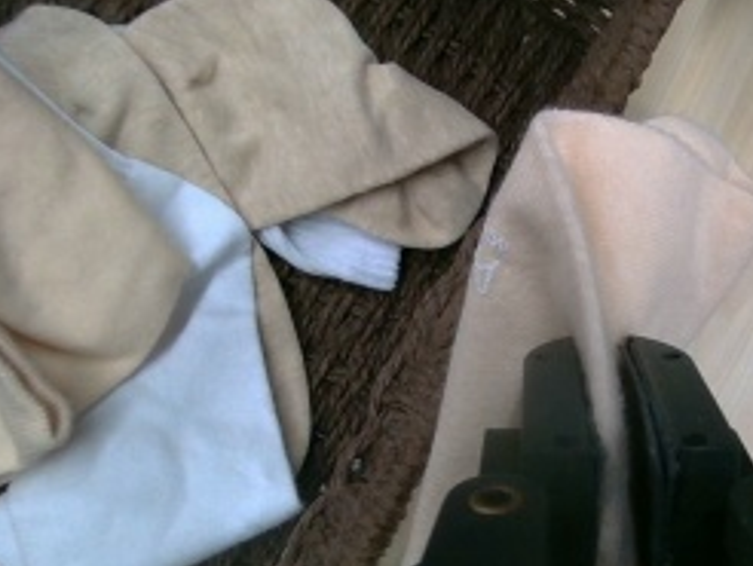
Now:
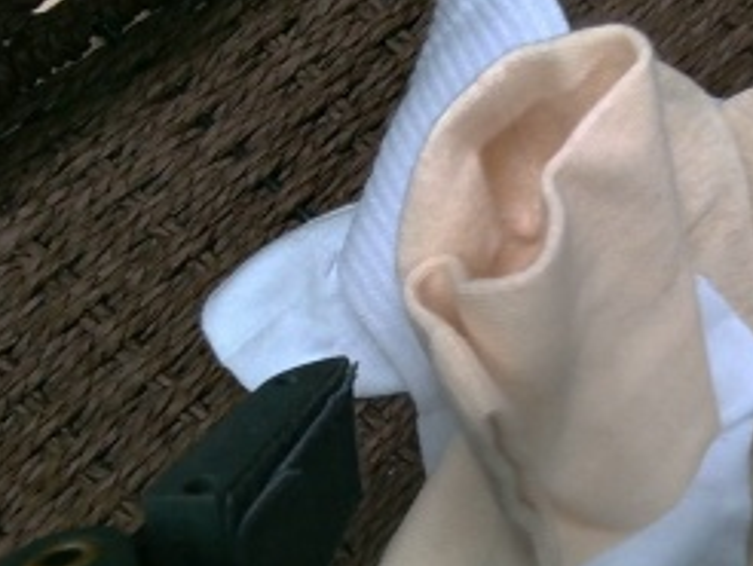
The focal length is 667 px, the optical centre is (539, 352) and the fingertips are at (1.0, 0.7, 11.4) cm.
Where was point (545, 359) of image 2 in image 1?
out of view
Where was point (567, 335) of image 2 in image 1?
out of view
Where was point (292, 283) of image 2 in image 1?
out of view
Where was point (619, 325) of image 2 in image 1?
[36, 203]
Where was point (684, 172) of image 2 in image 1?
[88, 85]
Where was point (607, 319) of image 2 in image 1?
[19, 200]
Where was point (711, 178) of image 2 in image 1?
[115, 85]
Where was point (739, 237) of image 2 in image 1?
[165, 124]
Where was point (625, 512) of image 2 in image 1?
[116, 338]
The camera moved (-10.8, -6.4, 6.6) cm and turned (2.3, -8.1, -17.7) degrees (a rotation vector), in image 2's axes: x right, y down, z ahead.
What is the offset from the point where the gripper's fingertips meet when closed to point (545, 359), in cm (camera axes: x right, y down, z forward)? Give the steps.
In image 1: out of view, so can't triangulate
Estimated depth ≈ 11.4 cm
Right of the camera = (x − centre x) × depth ÷ focal length = (545 − 539) × 11.4 ÷ 667 = 0.1 cm
Down from the camera = (y − centre y) × depth ÷ focal length = (359 − 352) × 11.4 ÷ 667 = 0.1 cm
Offset = (right, down, depth) − fingertips = (0.1, 0.1, 11.4) − (1.0, 0.7, 11.4) = (-0.9, -0.6, 0.0) cm
Between the fingers? yes
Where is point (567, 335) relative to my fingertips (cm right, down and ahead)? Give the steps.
In image 1: out of view, so can't triangulate
Estimated depth ≈ 11.9 cm
Right of the camera = (x − centre x) × depth ÷ focal length = (567 − 539) × 11.9 ÷ 667 = 0.5 cm
Down from the camera = (y − centre y) × depth ÷ focal length = (335 − 352) × 11.9 ÷ 667 = -0.3 cm
Offset = (right, down, depth) − fingertips = (0.5, -0.3, 11.9) − (1.0, 0.7, 11.4) = (-0.5, -1.0, 0.5) cm
Between the fingers? maybe
